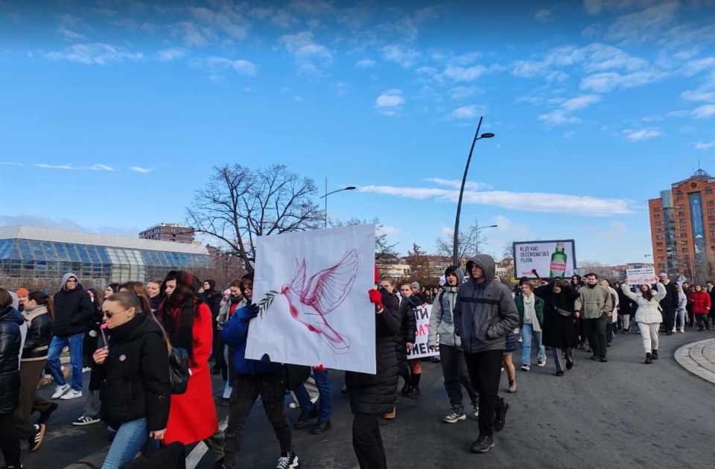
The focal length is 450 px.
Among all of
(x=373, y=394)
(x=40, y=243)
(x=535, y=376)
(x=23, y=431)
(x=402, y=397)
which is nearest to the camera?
(x=373, y=394)

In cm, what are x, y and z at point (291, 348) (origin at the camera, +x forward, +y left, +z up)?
(385, 56, -97)

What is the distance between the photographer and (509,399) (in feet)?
22.2

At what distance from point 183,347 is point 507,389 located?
541 centimetres

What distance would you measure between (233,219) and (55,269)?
29.1m

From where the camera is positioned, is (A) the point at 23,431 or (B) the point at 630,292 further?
(B) the point at 630,292

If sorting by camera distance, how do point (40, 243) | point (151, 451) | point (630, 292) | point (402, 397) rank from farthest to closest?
1. point (40, 243)
2. point (630, 292)
3. point (402, 397)
4. point (151, 451)

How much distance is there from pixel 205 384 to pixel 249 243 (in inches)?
1211

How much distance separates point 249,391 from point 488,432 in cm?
248

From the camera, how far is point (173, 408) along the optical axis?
3875 millimetres

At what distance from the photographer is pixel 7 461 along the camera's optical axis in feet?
13.8

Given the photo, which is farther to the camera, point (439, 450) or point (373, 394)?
point (439, 450)

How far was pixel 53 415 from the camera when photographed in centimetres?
652

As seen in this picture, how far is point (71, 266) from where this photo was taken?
53.9 m

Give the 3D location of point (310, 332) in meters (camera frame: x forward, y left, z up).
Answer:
(3.77, 0.39, -0.82)

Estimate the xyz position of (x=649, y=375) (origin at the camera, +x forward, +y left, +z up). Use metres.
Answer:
(8.44, -5.44, -2.63)

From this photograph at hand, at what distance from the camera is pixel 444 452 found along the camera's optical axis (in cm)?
465

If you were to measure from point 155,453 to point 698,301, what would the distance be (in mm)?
19658

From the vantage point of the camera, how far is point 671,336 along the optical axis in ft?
48.5

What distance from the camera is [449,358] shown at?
603 cm

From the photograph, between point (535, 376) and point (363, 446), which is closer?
point (363, 446)

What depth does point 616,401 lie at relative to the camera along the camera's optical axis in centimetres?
661

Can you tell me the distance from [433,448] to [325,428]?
1.39 metres
